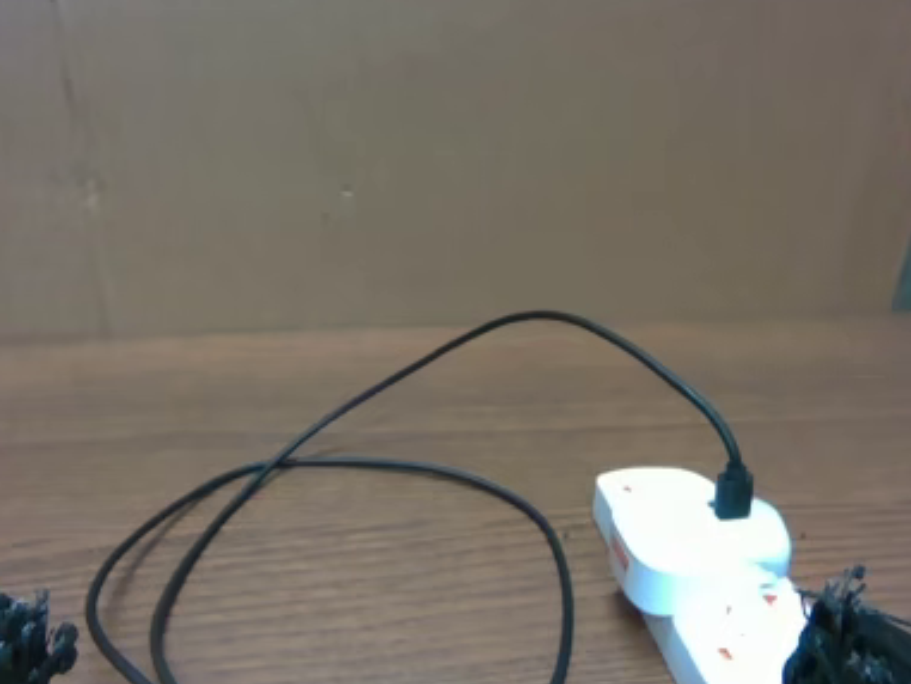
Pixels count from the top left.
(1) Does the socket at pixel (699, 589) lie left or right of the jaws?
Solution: right
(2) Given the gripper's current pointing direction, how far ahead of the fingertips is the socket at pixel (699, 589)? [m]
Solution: 0.169
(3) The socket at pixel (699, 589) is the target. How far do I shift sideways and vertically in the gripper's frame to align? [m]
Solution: 0.107 right / 0.141 down
